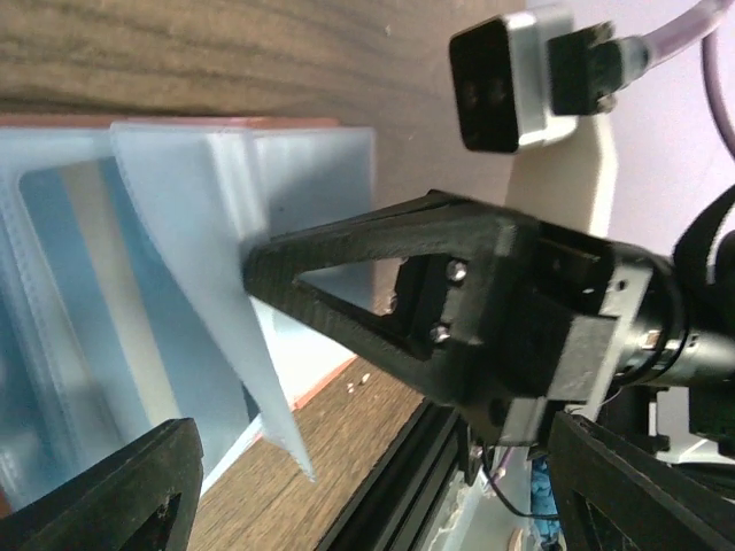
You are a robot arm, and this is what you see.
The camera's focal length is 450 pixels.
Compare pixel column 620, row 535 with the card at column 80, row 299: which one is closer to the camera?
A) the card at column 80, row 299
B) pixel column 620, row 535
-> B)
